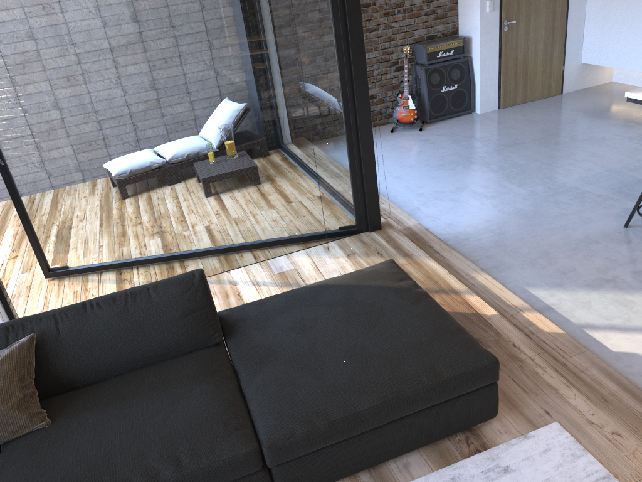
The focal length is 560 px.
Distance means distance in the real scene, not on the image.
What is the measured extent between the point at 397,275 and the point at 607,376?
1.12m

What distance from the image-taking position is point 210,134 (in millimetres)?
3802

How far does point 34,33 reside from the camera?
346cm

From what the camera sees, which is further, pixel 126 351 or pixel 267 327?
pixel 267 327

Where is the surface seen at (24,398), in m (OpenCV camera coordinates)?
(-1.17, 0.59, 2.20)

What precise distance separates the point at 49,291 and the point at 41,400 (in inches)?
75.1

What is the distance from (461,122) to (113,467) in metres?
6.00

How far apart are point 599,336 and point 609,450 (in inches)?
40.6

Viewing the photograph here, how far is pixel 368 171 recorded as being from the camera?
3937mm

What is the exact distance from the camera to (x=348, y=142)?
386 cm

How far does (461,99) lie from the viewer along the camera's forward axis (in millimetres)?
7063

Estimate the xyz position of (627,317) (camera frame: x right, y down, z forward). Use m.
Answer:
(1.77, 0.39, 3.21)

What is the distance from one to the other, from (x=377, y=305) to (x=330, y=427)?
2.36ft

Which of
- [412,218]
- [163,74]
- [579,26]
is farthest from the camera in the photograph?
[579,26]

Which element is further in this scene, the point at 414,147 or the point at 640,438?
the point at 414,147

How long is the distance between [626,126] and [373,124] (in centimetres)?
290

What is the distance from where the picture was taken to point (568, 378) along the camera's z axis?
2.57 metres

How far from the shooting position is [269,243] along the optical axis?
13.7 ft

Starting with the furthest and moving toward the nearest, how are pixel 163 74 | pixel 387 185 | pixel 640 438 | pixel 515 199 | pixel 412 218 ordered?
pixel 387 185 → pixel 515 199 → pixel 412 218 → pixel 163 74 → pixel 640 438

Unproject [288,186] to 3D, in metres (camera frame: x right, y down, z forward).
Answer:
(-0.24, -0.46, 4.00)

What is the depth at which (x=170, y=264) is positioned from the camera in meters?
4.21

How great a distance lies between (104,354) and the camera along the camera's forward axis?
7.85ft

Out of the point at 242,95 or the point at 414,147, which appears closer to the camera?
the point at 242,95
